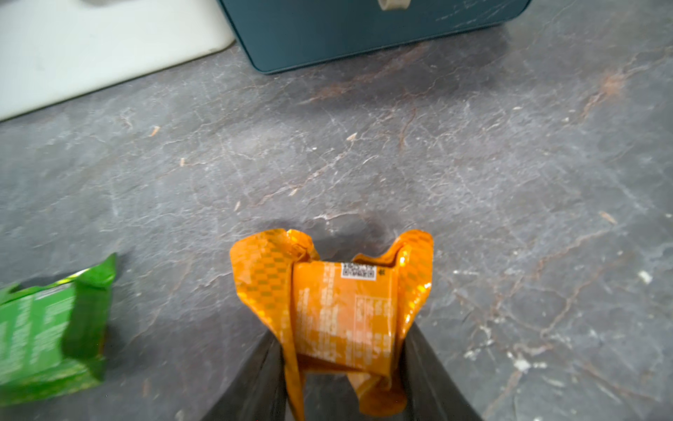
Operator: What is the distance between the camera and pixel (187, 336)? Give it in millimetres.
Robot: 111 millimetres
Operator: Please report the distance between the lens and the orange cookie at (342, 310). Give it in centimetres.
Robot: 7.9 centimetres
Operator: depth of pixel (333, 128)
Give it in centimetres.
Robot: 14.6 centimetres
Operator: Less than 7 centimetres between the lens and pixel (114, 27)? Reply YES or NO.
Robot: NO
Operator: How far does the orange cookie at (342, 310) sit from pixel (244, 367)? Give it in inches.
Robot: 1.3 inches
